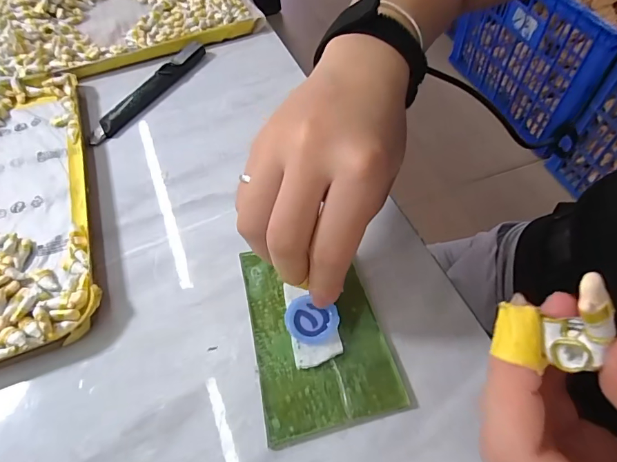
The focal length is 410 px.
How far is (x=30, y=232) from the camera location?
25.9 cm

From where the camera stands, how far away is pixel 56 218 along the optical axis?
0.263m

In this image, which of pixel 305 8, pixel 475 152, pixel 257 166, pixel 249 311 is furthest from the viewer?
pixel 305 8

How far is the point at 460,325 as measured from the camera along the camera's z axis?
224 mm

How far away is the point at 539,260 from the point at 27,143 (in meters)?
0.431

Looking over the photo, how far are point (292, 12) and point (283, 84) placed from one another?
62.41 inches

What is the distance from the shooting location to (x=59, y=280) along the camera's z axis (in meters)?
0.237

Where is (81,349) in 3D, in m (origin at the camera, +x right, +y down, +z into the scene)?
(-0.121, 0.063, 0.216)

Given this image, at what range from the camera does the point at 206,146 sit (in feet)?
0.999

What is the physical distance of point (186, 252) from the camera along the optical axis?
0.251 meters

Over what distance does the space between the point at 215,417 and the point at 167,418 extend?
0.077 ft

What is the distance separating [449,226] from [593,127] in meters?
0.452

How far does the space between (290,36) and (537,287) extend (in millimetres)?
1665

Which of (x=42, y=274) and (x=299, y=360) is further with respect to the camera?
(x=42, y=274)

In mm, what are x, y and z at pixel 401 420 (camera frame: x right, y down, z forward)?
(45, 91, 195)

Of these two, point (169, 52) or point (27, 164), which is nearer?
point (27, 164)

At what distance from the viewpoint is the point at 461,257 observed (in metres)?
0.437

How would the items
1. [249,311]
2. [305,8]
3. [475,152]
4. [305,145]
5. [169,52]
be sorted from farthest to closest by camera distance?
[305,8] > [475,152] > [169,52] > [249,311] > [305,145]

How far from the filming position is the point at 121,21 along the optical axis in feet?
1.321

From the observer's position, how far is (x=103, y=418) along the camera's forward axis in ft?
0.648

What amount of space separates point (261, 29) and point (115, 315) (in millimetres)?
297

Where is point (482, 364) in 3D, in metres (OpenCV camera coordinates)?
(0.089, 0.068, 0.207)
